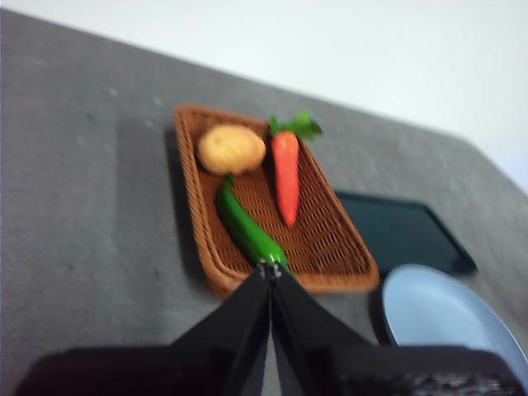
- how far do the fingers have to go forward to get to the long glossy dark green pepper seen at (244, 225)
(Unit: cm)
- 24.5cm
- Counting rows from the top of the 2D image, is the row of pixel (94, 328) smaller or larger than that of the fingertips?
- larger
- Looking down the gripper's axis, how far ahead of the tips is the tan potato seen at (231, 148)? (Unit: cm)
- 33.5cm
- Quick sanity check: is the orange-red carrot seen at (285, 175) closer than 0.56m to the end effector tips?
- yes
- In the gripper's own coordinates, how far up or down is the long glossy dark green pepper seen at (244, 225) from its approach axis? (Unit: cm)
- down: 9.3cm
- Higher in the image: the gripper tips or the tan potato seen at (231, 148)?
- the tan potato seen at (231, 148)
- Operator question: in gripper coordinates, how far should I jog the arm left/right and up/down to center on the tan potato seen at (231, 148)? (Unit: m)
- left: 0.047m, down: 0.030m
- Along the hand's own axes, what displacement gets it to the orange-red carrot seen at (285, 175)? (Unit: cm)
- right: 1.9cm, down: 7.0cm, forward: 35.1cm
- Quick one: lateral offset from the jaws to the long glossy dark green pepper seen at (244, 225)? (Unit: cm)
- left: 2.7cm
